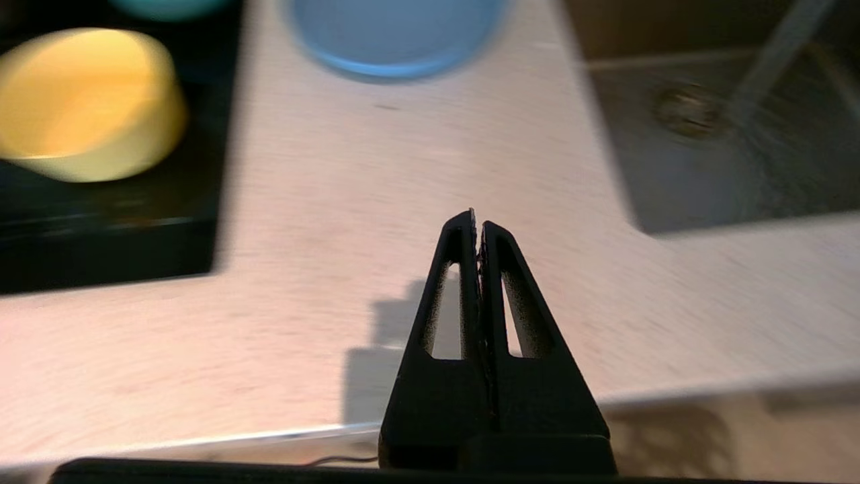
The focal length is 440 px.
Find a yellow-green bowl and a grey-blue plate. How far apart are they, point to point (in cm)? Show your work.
Yellow-green bowl: at (87, 105), depth: about 33.6 cm
Grey-blue plate: at (396, 34), depth: about 38.4 cm
Difference across the image: about 24.7 cm
Depth difference = 38.4 - 33.6 = 4.8 cm
Total distance = sqrt(difference across the image^2 + depth difference^2) = sqrt(24.7^2 + 4.8^2) = 25.2 cm
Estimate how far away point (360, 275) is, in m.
0.294
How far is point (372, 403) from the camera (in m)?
0.260
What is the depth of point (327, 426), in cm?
25.5
